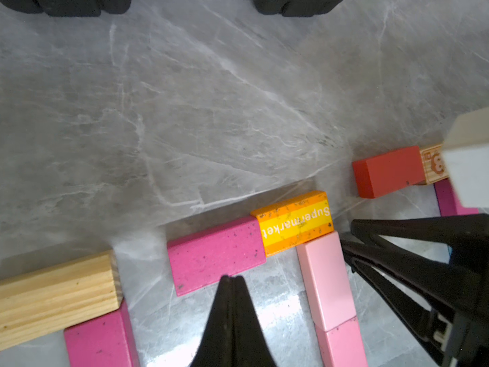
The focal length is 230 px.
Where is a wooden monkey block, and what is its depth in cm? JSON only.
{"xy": [43, 301], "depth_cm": 11.8}
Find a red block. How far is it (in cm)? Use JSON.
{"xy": [384, 173], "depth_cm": 18.7}
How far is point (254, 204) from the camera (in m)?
0.17
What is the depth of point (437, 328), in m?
0.13
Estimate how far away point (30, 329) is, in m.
0.12
